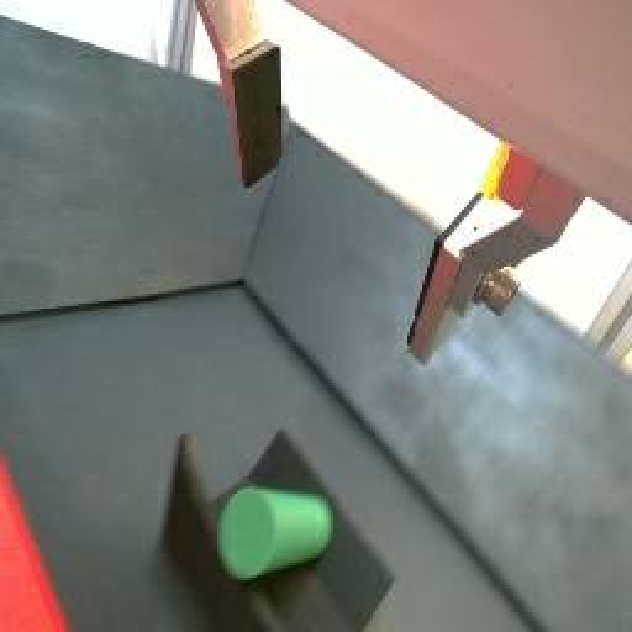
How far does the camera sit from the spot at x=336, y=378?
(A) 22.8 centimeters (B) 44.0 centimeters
(B) 44.0 centimeters
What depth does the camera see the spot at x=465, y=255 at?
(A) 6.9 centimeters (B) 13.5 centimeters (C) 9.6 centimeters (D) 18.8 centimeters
(C) 9.6 centimeters
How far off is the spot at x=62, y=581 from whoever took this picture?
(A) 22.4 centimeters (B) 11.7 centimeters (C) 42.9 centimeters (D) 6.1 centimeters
(A) 22.4 centimeters
